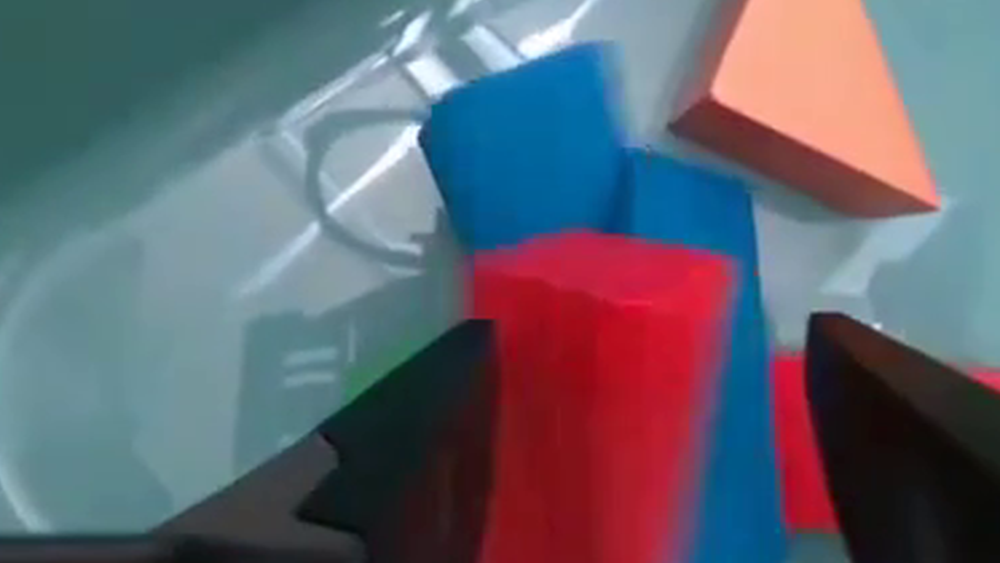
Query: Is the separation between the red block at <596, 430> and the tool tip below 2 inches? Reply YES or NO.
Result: YES.
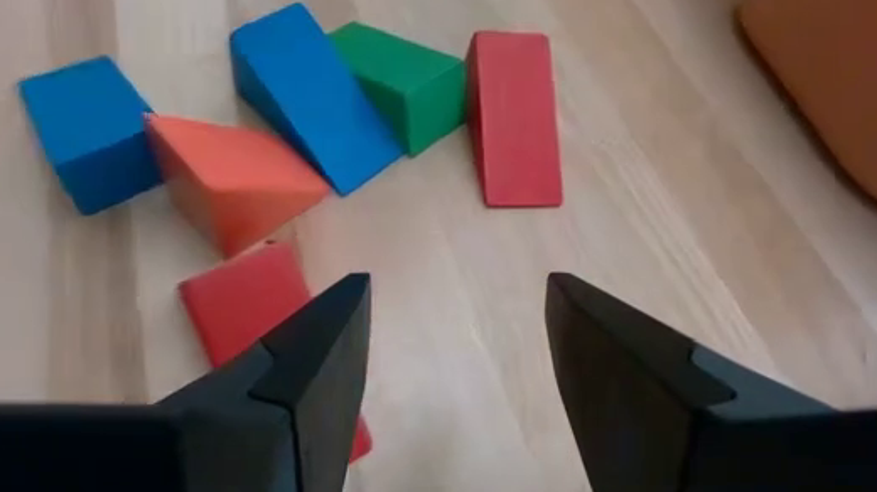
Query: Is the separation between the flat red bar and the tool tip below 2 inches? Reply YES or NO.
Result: NO.
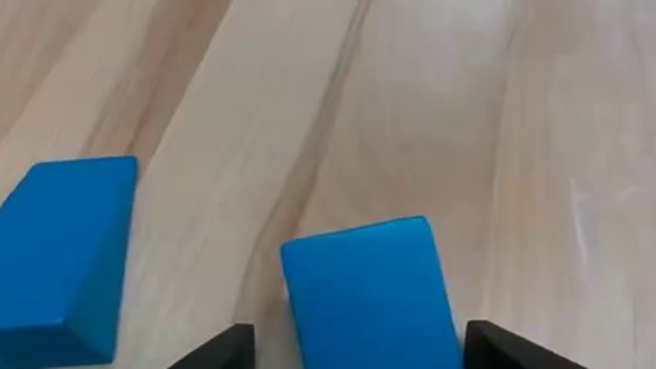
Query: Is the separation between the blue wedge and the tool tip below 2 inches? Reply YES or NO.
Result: NO.
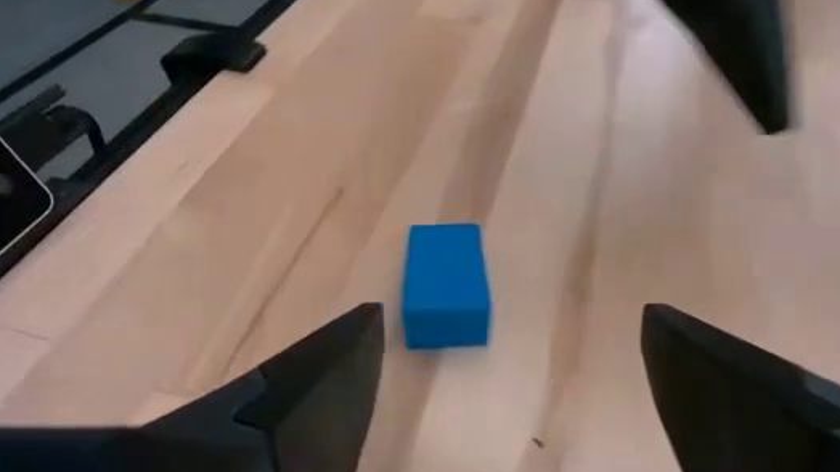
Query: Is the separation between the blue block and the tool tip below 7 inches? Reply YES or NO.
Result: YES.
